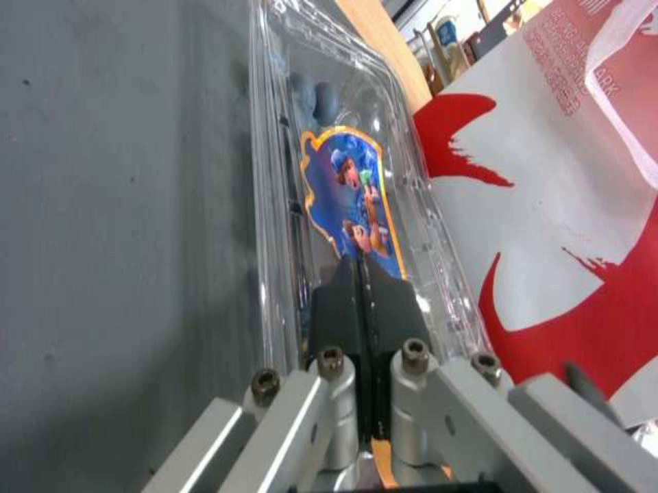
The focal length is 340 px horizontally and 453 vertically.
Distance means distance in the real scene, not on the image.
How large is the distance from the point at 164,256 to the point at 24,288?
3.3 cm

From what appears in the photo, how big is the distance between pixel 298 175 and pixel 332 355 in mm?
81

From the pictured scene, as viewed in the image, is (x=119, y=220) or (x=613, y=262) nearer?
(x=119, y=220)

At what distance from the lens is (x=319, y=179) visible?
0.163 meters

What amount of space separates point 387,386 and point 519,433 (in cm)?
4.0

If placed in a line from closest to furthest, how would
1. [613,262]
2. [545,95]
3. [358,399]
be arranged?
[358,399]
[613,262]
[545,95]

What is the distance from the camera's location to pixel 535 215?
0.931 feet

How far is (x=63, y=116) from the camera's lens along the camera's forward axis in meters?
0.090

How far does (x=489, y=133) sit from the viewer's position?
328 mm

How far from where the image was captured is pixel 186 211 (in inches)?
4.37

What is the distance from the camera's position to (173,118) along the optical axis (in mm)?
120

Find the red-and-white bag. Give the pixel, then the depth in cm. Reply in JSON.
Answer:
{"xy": [547, 205], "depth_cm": 27.8}

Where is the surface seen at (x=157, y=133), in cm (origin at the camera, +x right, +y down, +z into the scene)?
(-5.9, -3.0, 11.3)

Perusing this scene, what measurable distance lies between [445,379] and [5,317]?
0.316ft

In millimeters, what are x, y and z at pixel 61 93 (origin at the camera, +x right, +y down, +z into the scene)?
(-75, -33, 92)

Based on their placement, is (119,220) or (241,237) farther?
(241,237)

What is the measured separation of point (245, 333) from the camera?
0.372ft

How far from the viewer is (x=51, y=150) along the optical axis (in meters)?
0.085
